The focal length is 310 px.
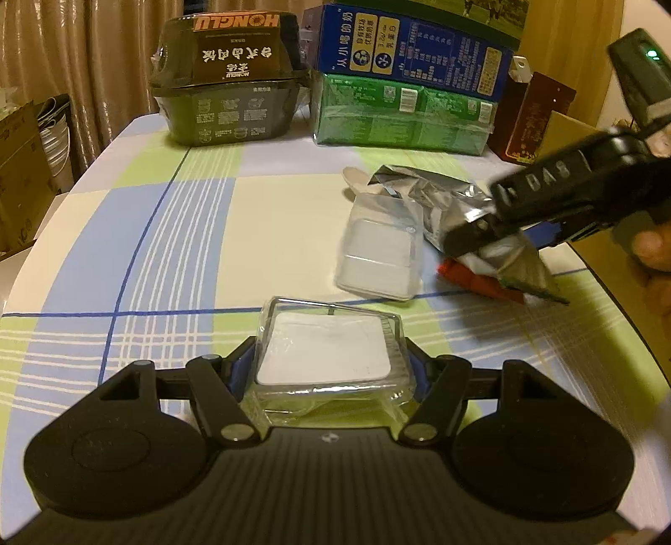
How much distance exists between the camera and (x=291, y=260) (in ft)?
0.773

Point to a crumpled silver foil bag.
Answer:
(436, 197)

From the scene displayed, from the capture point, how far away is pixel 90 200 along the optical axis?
0.902ft

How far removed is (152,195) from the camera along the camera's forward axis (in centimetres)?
28.5

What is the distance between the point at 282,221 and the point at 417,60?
0.880 feet

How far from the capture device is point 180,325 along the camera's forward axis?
0.183 metres

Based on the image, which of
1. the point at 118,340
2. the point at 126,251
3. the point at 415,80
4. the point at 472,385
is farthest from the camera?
the point at 415,80

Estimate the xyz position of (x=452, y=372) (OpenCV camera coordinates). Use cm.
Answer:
(3.6, 3.2, 8.5)

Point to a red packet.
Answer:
(474,281)

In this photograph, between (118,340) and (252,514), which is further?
(118,340)

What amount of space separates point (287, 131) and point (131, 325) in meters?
0.325

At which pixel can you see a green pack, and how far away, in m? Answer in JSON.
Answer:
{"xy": [403, 113], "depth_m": 0.362}

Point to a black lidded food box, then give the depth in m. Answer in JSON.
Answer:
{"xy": [227, 84], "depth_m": 0.291}

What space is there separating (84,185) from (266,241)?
28.2cm

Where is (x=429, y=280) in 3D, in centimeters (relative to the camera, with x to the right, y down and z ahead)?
(7.1, 1.2, 22.6)

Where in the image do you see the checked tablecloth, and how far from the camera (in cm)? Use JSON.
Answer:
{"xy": [189, 252], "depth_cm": 23.4}

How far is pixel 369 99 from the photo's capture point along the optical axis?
34.2cm

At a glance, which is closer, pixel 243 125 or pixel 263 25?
pixel 263 25

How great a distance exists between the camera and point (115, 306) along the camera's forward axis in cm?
18.6

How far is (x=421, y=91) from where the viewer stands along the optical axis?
34.6cm

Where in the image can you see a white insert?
(327, 348)

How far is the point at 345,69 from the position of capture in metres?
0.316

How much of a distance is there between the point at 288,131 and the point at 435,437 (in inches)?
16.48
